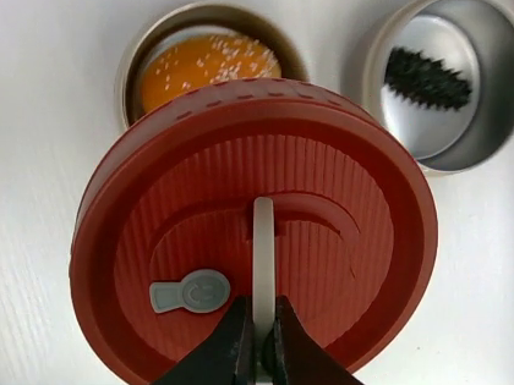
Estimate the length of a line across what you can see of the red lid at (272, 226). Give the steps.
Actual size ≈ 10.3 cm
Endpoints: (73, 242), (435, 214)
Size in pixels = √((435 - 73)² + (242 - 214)²) = 363 px
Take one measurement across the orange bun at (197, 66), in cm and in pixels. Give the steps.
Actual size ≈ 7.5 cm
Endpoints: (141, 82), (267, 48)
Size in pixels = √((267 - 141)² + (82 - 48)²) = 131 px
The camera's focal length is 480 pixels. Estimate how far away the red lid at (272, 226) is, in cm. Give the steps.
Distance = focal length · actual size / size in pixels = 480 · 10.3 / 363 = 13.6 cm
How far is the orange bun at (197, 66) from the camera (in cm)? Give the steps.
Distance = focal length · actual size / size in pixels = 480 · 7.5 / 131 = 27.5 cm
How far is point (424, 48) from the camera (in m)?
0.332
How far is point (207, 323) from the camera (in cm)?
15.3
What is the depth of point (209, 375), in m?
0.084
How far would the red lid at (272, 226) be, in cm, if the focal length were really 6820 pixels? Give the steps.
Distance = focal length · actual size / size in pixels = 6820 · 10.3 / 363 = 193.5 cm
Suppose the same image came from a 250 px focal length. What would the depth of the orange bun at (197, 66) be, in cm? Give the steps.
Distance = focal length · actual size / size in pixels = 250 · 7.5 / 131 = 14.3 cm
